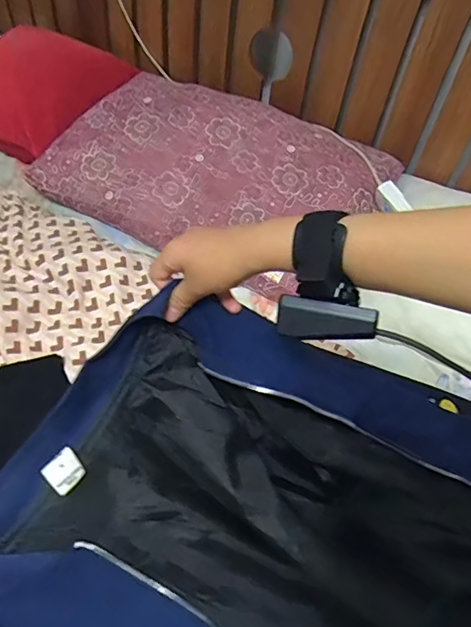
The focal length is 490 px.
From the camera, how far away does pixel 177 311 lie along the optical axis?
0.41 m

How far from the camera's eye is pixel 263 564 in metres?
0.40

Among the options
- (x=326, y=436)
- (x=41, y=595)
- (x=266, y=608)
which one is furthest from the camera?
(x=326, y=436)

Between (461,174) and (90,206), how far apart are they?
744 millimetres

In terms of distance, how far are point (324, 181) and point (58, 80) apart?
60.1 cm

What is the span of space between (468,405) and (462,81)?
1.983ft

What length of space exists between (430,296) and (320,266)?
69 millimetres

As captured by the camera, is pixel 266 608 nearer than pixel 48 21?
Yes

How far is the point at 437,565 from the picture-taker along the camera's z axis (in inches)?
16.75

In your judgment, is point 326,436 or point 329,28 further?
point 329,28

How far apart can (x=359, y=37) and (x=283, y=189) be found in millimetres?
303

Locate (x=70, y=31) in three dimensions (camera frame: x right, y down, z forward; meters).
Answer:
(-0.380, -0.651, 1.123)

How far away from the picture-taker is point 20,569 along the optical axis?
0.33 metres

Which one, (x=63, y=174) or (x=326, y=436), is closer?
(x=326, y=436)

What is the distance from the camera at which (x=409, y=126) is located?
96.3 cm

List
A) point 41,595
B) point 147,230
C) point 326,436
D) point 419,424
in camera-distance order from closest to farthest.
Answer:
point 41,595
point 326,436
point 419,424
point 147,230

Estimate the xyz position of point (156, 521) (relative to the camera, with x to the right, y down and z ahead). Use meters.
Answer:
(-0.062, 0.163, 0.382)

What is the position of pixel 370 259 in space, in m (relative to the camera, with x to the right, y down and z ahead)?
(0.085, -0.034, 0.307)

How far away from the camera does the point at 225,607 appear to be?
38.9cm

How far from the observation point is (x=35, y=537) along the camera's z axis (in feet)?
1.14

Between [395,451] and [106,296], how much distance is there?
0.45 metres

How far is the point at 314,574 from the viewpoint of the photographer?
38.0 centimetres

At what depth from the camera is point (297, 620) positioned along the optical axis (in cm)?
39.8
